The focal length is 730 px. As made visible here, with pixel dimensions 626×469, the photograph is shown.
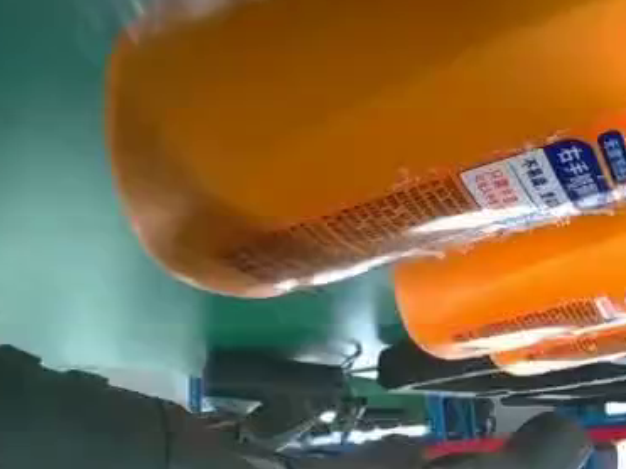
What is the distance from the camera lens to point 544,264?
275 mm

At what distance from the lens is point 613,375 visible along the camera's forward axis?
2.333ft

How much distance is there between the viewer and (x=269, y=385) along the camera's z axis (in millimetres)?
677

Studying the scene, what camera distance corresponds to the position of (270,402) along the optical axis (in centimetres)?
68.0

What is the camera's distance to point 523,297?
0.936 ft
